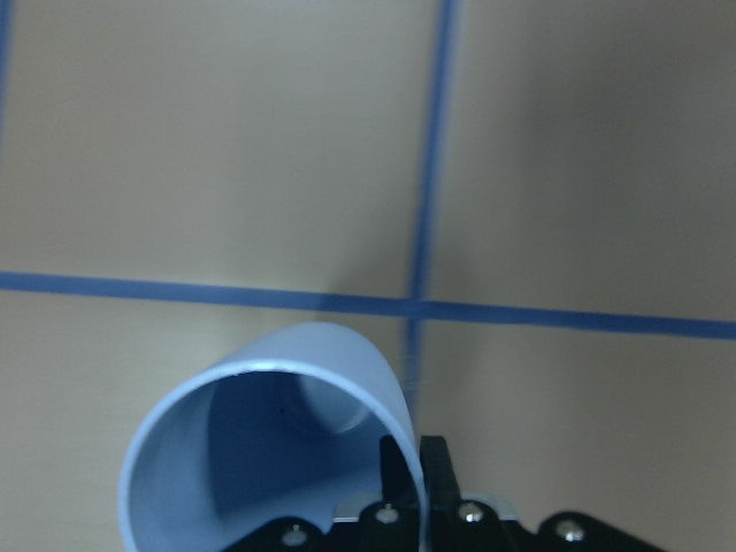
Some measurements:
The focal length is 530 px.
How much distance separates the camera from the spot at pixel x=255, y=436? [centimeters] 22.9
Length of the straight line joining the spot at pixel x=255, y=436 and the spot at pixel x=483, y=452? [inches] 5.0
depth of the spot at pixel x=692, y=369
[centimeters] 28.7
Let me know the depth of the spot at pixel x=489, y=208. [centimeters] 28.5
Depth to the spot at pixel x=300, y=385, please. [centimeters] 26.6
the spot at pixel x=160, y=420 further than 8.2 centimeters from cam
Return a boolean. True
